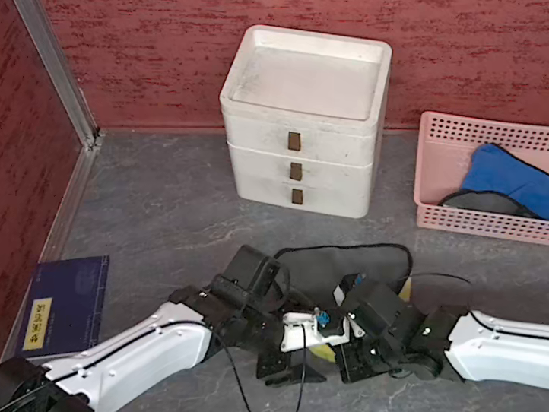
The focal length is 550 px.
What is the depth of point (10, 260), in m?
0.99
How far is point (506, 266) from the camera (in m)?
1.02
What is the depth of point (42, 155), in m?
1.09
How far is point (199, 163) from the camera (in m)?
1.18
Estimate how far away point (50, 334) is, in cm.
92.3
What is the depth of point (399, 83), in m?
1.16
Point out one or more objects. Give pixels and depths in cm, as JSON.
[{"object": "blue grey dishcloth", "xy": [496, 179], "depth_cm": 114.1}, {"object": "white three-drawer storage unit", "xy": [304, 109], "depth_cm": 92.7}]
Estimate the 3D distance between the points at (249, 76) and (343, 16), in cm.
21.5
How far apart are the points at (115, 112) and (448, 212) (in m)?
0.76
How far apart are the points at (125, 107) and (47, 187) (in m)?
0.24
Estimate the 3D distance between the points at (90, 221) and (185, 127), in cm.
30.0
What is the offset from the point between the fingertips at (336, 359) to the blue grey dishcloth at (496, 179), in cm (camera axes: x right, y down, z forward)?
33.7, -28.4, 27.5
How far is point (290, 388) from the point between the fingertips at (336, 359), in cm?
8.9
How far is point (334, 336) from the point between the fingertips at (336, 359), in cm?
16.2
